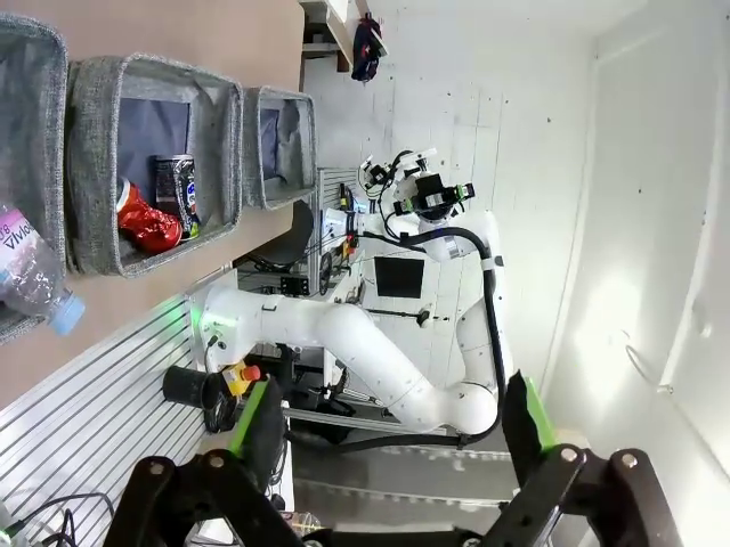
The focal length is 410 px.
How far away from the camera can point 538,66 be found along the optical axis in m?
3.11

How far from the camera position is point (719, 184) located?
1569 millimetres

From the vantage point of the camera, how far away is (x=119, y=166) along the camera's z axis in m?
0.41

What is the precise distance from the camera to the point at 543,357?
3928 millimetres

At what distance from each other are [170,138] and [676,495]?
8.885 ft

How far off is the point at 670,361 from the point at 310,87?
3463 mm

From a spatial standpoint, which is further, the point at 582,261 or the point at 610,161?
the point at 582,261

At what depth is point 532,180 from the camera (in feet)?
11.29

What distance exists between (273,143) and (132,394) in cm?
60.2

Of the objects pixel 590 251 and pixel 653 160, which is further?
pixel 590 251

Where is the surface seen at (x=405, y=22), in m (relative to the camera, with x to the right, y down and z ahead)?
(0.320, -2.252, 3.120)

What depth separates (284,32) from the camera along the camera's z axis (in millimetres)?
822

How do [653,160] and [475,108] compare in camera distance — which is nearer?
[653,160]

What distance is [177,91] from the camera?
0.48 meters

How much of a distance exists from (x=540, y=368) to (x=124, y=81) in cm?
429.8

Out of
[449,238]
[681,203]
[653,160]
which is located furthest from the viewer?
[653,160]

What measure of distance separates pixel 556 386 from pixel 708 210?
2.57 m

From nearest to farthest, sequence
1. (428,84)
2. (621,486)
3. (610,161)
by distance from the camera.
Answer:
1. (621,486)
2. (610,161)
3. (428,84)

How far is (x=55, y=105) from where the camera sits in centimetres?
22.4

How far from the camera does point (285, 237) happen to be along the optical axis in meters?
1.64

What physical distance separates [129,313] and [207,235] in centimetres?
15.0

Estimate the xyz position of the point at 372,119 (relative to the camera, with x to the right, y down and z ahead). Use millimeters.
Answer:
(31, -1401, 3419)

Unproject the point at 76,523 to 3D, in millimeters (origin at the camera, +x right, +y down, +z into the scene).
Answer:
(-479, 400, 467)
